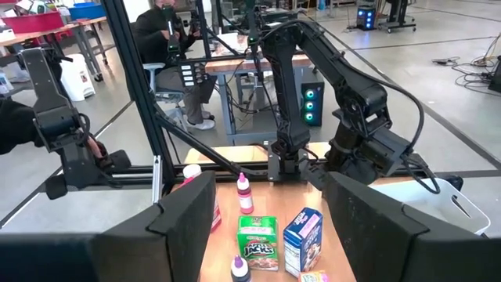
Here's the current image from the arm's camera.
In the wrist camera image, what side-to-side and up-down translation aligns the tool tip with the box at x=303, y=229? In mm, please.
Shift 83 millimeters right and 247 millimeters down.

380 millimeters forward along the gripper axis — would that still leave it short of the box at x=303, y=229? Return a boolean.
false

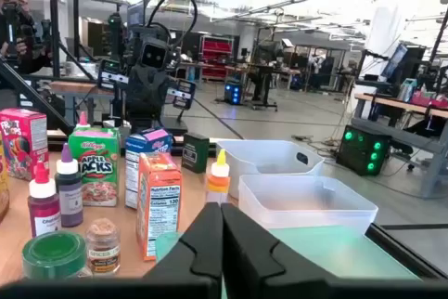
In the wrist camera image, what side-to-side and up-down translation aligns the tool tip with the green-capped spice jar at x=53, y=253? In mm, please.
Shift 112 millimeters left and 80 millimeters down.

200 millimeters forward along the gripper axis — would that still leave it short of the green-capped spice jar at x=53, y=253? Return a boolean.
false

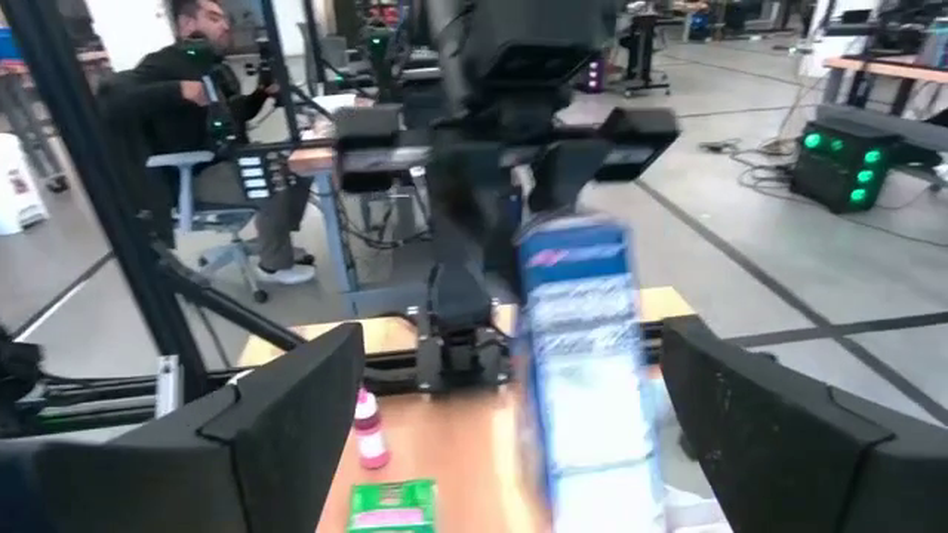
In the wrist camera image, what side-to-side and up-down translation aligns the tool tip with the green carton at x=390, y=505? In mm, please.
Shift 78 millimeters left and 268 millimeters down.

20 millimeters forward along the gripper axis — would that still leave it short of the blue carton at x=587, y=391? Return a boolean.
true

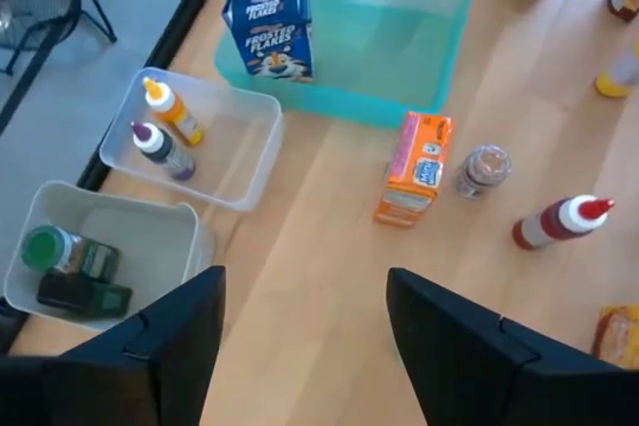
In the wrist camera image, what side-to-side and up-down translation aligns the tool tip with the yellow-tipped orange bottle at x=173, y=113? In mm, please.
Shift 116 millimeters left and 20 millimeters up.

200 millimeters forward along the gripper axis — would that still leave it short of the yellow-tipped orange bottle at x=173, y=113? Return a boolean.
true

